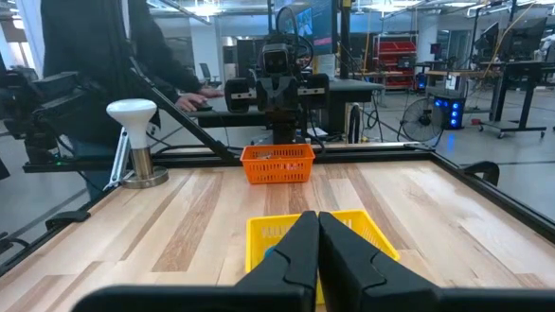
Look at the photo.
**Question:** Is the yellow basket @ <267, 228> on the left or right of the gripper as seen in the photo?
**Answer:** left

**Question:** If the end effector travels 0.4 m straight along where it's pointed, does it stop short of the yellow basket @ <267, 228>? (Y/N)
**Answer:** N

